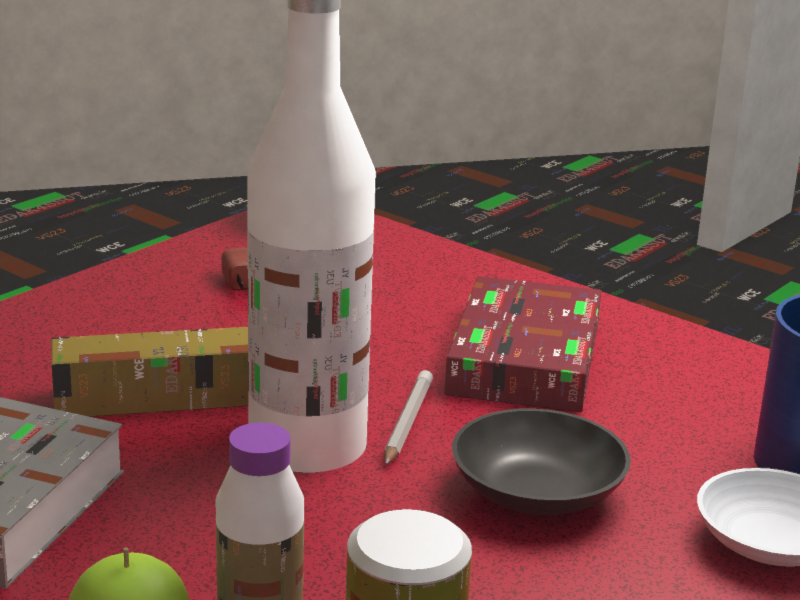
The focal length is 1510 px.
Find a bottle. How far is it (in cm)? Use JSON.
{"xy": [259, 519], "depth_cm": 73.9}
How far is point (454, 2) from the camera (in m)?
3.487
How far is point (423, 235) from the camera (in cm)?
130.0
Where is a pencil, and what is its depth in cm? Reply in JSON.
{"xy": [407, 416], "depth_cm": 99.1}
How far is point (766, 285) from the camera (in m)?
3.055
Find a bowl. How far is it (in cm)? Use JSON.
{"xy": [540, 460], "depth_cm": 95.6}
